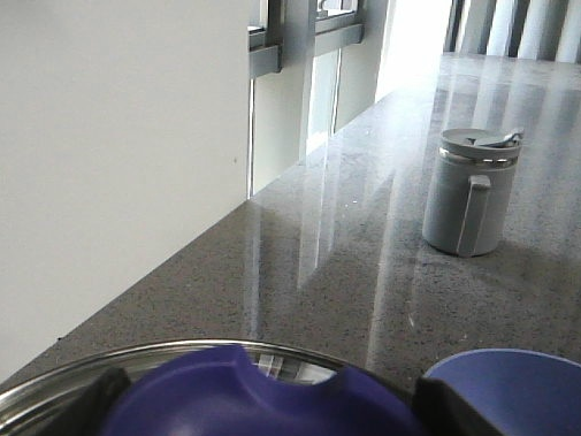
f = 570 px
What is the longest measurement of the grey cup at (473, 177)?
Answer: 14.2cm
